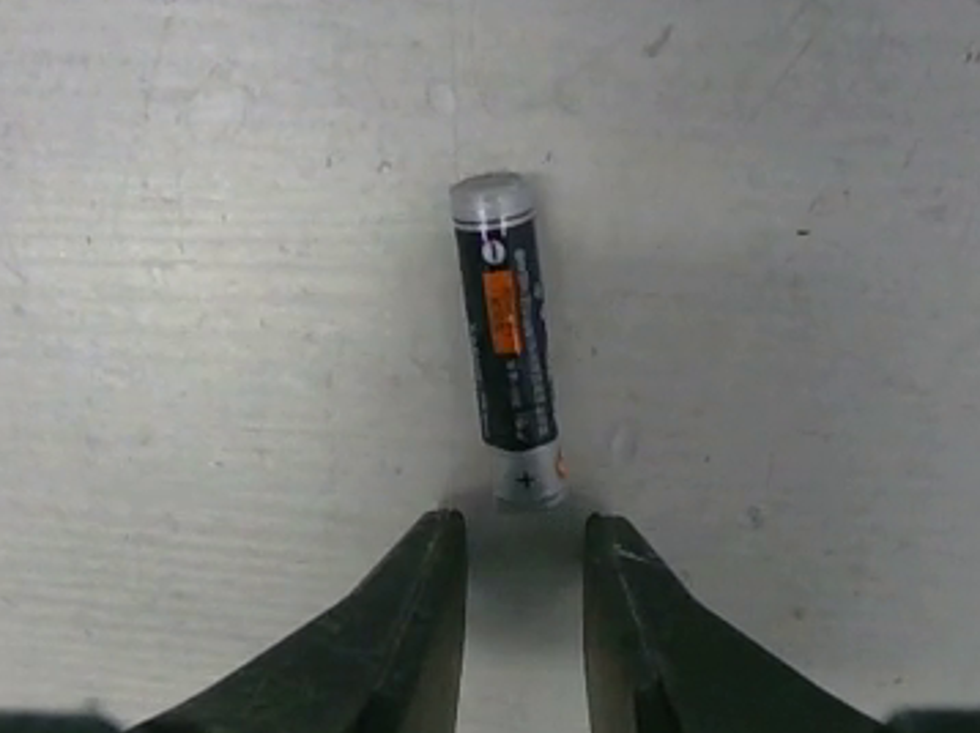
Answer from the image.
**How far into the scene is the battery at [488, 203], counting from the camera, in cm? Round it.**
13 centimeters

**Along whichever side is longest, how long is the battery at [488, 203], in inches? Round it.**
2 inches

